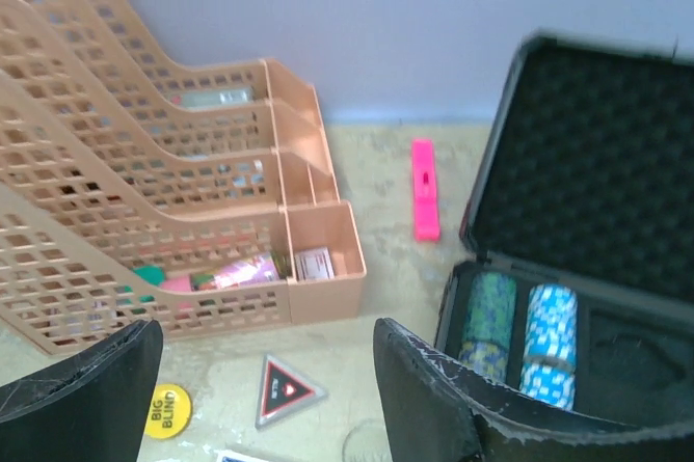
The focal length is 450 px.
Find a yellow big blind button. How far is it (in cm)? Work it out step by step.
Position in the image: (170, 402)
Endpoints: (164, 438), (176, 385)
Span in pixels = √((176 − 164)² + (438 − 385)²) = 54 px
Real span ≈ 4.7 cm
Depth = focal length × real span / span in pixels = 450 × 4.7 / 54 = 39.2 cm
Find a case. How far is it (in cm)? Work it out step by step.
Position in the image: (595, 205)
Endpoints: (575, 394), (632, 49)
Span in pixels = √((632 − 575)² + (394 − 49)²) = 350 px
Real span ≈ 30.1 cm
Depth = focal length × real span / span in pixels = 450 × 30.1 / 350 = 38.7 cm
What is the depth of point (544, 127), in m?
0.42
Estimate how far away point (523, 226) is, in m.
0.43
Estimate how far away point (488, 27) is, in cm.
52.4
